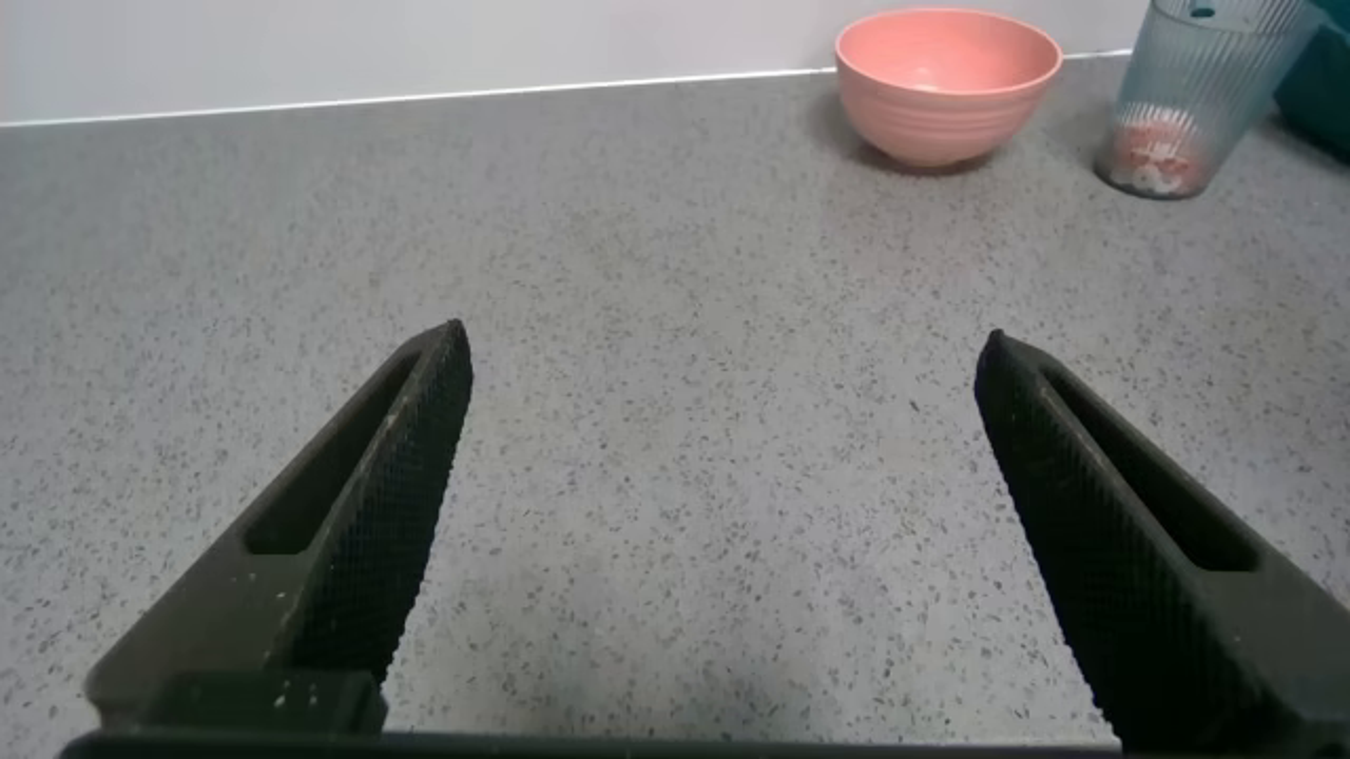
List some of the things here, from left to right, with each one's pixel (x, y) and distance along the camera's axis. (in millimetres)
- pink bowl: [933, 87], 510 mm
- clear ribbed cup: [1201, 72], 393 mm

